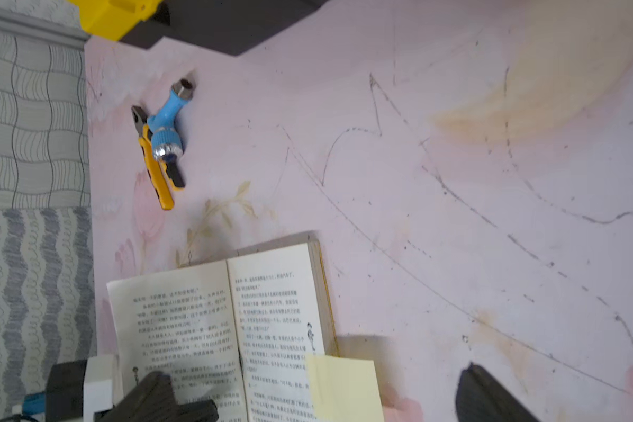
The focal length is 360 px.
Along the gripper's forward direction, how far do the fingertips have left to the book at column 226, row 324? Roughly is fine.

0.22 m

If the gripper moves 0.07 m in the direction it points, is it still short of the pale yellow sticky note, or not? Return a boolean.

True

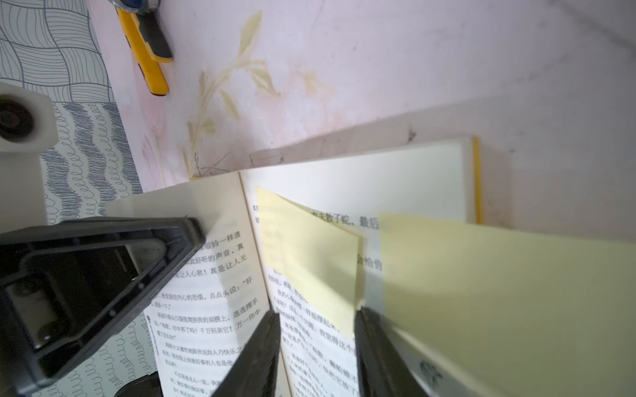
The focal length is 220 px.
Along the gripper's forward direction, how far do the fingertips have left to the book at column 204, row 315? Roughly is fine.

0.03 m

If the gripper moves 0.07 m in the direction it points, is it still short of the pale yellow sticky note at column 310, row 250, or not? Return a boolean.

False

